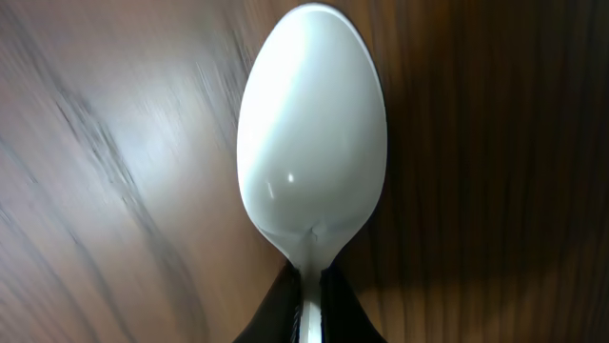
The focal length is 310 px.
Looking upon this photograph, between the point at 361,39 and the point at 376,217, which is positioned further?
the point at 376,217

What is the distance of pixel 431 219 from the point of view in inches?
3.53

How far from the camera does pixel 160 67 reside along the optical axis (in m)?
0.071

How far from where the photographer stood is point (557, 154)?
8.2cm

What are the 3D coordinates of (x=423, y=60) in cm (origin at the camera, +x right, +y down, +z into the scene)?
(2.7, -2.6, 7.2)

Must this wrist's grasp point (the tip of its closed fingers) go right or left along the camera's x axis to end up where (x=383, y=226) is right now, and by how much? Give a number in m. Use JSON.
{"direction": "right", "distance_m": 0.023}

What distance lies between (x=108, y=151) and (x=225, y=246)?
40mm

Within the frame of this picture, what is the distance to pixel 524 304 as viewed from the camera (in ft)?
0.345

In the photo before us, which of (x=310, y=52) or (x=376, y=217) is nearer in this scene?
(x=310, y=52)

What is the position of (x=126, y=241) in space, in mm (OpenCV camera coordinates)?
(-53, 20, 90)

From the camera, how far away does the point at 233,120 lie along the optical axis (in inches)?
2.97

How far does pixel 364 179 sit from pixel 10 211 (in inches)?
3.84

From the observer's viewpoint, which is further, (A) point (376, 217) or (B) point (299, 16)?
(A) point (376, 217)

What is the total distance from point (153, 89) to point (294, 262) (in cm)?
5.7

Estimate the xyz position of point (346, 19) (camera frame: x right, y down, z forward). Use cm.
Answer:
(0.9, -3.3, 6.7)

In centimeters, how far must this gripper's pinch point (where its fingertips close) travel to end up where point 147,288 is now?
5.0

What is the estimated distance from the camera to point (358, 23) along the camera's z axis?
68 millimetres

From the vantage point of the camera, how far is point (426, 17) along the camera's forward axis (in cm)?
6.8

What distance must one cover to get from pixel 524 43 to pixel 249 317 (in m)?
0.110

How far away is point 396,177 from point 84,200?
0.086 metres

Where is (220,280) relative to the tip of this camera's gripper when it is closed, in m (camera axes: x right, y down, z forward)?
(-0.026, 0.000, 0.002)

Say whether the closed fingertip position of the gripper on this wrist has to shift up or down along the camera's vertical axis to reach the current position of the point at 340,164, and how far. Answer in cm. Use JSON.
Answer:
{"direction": "up", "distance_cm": 3.6}

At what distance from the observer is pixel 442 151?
0.081m

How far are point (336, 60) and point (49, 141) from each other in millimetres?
74

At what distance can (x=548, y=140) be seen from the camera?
0.264 ft
